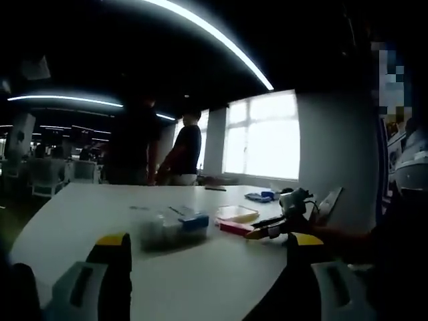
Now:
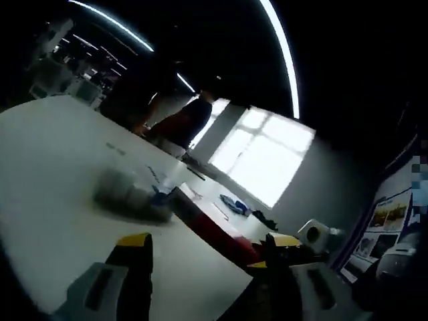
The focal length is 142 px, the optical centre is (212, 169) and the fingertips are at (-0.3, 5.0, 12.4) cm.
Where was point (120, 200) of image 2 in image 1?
[160, 241]
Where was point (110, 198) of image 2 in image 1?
[153, 244]
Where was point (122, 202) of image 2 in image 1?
[162, 242]
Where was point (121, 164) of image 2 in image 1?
[148, 216]
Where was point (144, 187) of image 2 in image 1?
[172, 223]
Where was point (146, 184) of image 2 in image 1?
[173, 220]
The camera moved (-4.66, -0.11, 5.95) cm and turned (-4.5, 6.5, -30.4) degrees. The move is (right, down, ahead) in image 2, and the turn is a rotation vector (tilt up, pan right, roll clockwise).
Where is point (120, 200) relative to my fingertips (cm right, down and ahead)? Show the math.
Same point in image 1: (160, 241)
Lens distortion: too large to triangulate
Depth ~ 20.2 cm
Right of the camera ~ -15.7 cm
Down from the camera ~ 5.5 cm
Offset = (right, down, depth) - fingertips = (-15.7, 5.5, 20.2) - (-0.3, 5.0, 12.4) = (-15.4, 0.5, 7.8) cm
Between the fingers? no
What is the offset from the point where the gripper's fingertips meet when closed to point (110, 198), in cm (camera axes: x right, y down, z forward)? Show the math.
Same point in image 1: (153, 244)
Lens distortion: too large to triangulate
Depth ~ 19.0 cm
Right of the camera ~ -17.1 cm
Down from the camera ~ 4.9 cm
Offset = (right, down, depth) - fingertips = (-17.1, 4.9, 19.0) - (-0.3, 5.0, 12.4) = (-16.8, -0.1, 6.6) cm
Between the fingers? no
